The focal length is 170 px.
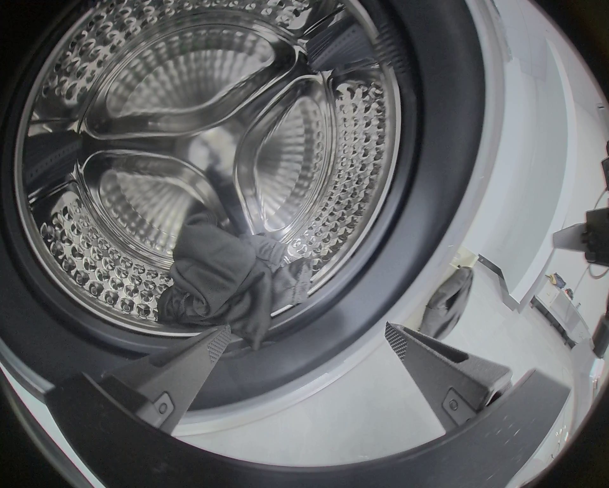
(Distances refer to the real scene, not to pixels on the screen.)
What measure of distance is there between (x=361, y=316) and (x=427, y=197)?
0.418 feet

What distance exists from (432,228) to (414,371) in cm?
11.4

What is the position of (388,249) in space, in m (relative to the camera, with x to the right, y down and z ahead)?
(0.086, 0.006, 0.155)

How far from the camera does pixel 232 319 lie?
143 millimetres

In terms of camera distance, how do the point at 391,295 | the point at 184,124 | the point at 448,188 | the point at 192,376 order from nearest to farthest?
the point at 192,376
the point at 448,188
the point at 391,295
the point at 184,124

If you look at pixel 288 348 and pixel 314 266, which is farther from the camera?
pixel 314 266

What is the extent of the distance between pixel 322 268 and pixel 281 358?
0.356 ft

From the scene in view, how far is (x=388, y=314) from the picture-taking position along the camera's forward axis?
0.435 feet

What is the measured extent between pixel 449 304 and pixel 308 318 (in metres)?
0.430

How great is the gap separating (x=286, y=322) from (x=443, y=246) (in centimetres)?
16.4

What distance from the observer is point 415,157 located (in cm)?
13.0

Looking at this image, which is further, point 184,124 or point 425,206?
point 184,124

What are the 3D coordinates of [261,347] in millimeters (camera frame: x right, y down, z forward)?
(-39, 98, 137)

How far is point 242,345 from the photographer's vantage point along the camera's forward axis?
13.4 cm

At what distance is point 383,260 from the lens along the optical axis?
0.514ft

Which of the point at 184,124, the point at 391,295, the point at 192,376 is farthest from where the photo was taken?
the point at 184,124

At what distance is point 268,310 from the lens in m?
0.150

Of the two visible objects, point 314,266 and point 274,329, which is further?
point 314,266

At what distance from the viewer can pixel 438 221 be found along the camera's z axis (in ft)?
0.382

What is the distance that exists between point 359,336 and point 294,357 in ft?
0.200

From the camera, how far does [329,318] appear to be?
6.14 inches

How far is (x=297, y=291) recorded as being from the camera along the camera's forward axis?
17.7cm

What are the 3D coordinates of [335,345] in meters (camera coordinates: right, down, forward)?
(0.029, 0.093, 0.134)
